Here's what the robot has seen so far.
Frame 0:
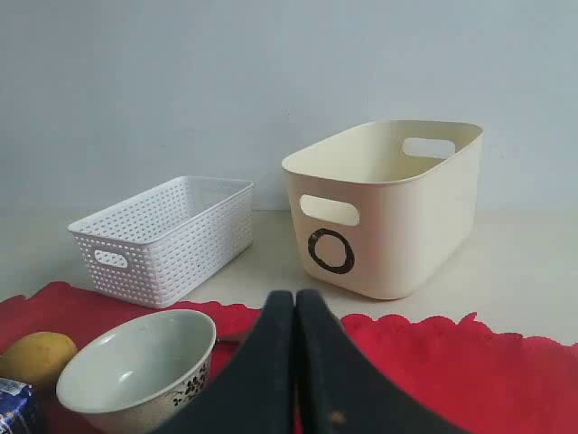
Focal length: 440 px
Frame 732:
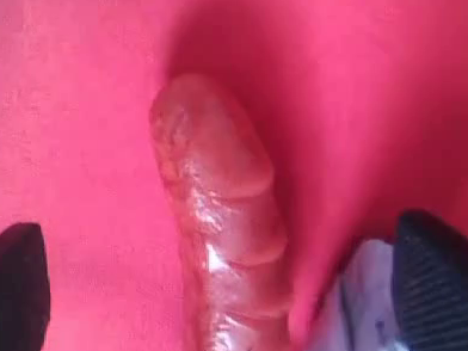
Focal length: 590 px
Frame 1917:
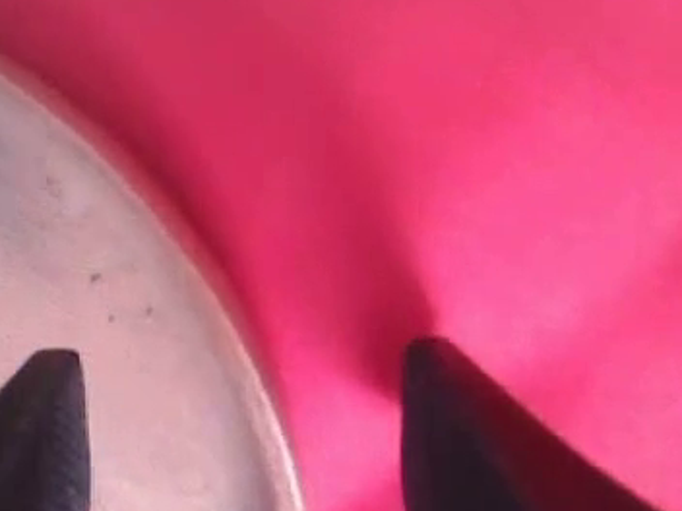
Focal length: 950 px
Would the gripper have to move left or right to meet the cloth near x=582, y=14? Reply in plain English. In this image, the cloth near x=582, y=14 sits on the gripper's right.
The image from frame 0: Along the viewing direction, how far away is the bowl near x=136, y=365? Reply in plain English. The bowl near x=136, y=365 lies at roughly 16.2 inches from the camera.
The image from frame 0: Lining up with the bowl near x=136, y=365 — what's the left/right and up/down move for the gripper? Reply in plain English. The horizontal and vertical correction to target the bowl near x=136, y=365 is 5.4 inches to the left and 8.4 inches down.
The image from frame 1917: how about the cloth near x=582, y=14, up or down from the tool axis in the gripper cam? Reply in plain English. For pointing at the cloth near x=582, y=14, the required shift in the wrist image is up.
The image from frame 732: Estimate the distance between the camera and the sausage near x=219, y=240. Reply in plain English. The distance between the lens and the sausage near x=219, y=240 is 5.4 inches.
